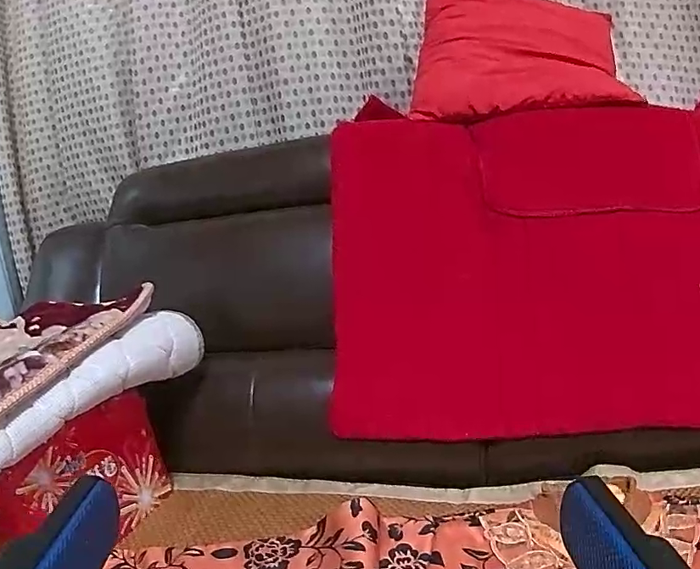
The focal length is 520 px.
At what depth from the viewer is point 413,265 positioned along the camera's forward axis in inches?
29.32

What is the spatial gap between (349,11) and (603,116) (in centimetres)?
53.0

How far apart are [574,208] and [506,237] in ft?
0.368

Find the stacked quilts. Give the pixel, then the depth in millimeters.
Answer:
(15, 398), 425 millimeters

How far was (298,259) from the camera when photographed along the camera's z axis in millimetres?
796

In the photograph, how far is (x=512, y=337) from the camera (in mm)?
684

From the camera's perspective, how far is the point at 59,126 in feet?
3.448

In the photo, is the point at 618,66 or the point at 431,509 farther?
the point at 618,66

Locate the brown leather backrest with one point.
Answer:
(244,274)

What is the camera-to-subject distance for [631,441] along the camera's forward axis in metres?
0.605

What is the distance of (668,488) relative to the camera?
1.745 ft

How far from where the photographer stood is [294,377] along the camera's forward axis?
73.7 cm

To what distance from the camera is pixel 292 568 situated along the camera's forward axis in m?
0.480

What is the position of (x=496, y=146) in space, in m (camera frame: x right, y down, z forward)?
(0.226, -0.216, 0.767)

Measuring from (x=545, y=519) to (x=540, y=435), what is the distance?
151 mm

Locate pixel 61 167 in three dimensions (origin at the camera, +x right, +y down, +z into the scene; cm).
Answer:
(-67.7, -28.9, 108.1)

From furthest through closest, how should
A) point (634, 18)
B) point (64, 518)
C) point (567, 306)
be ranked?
point (634, 18), point (567, 306), point (64, 518)

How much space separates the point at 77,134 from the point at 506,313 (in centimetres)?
99.0

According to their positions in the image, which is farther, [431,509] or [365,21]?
[365,21]
